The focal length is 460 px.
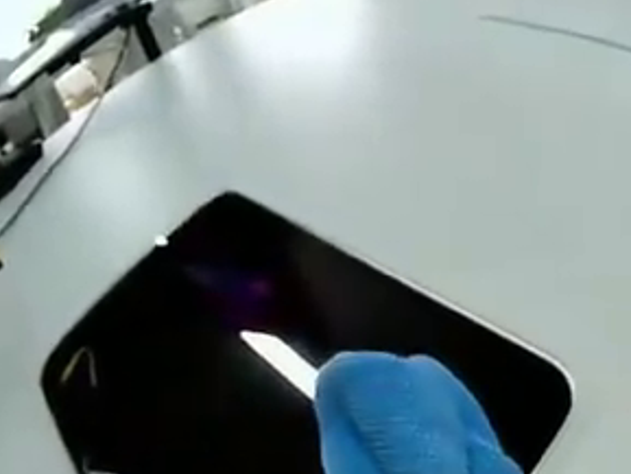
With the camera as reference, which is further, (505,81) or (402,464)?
(505,81)

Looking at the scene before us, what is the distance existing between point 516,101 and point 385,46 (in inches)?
6.58

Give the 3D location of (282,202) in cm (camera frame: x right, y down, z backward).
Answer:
(-1.9, -2.0, -26.0)

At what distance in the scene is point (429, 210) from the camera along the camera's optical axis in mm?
219

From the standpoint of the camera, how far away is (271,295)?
0.205 metres

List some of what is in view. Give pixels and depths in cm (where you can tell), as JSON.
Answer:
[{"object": "blue cleaning cloth", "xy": [402, 442], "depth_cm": 10.4}, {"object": "dark rectangular mirror", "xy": [184, 376]}]

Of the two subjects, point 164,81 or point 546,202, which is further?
point 164,81

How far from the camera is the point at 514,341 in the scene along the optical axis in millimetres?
148

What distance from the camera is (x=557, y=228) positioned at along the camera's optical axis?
0.613 feet

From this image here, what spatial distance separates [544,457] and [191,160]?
0.307m

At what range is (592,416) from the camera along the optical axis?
0.405ft

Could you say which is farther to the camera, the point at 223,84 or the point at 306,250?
the point at 223,84

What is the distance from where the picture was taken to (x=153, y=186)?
33.4 centimetres

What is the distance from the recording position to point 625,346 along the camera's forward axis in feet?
0.447

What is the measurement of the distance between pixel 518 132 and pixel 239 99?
0.822 feet

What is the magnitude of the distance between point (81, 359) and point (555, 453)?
23.0 centimetres

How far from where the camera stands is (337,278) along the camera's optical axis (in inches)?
7.85

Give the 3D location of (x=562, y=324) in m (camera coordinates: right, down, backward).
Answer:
(0.091, 0.031, -0.152)
